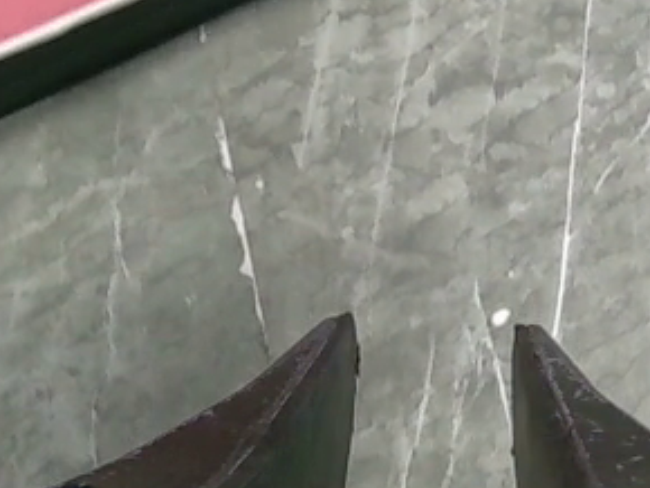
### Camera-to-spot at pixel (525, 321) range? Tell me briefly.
It's about 30.2 cm away.

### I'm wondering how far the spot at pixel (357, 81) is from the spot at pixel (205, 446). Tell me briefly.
About 19.5 cm.

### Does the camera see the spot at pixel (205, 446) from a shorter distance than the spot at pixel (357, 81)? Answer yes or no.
Yes

